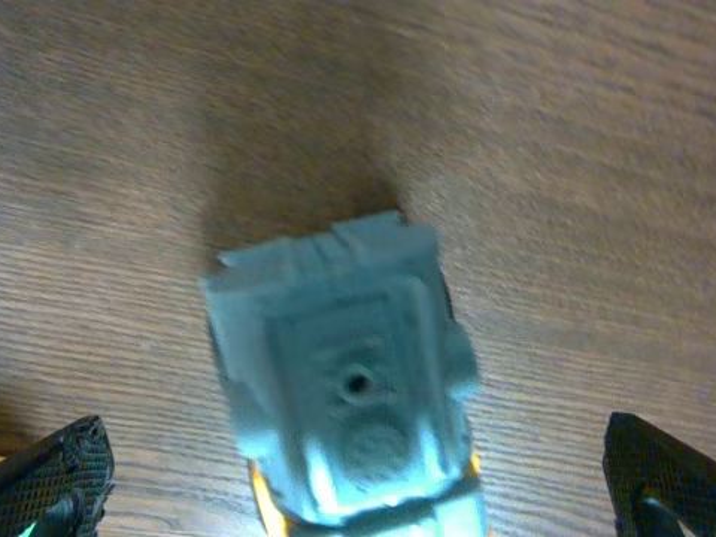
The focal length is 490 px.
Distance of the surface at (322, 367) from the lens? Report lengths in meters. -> 0.084 meters
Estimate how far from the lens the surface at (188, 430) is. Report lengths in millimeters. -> 153 millimeters
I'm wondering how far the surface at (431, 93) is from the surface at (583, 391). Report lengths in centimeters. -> 11.7 centimeters
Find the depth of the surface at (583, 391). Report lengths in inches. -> 6.9 inches
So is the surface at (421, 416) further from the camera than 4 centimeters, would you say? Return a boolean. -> true
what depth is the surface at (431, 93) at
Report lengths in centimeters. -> 14.5 centimeters
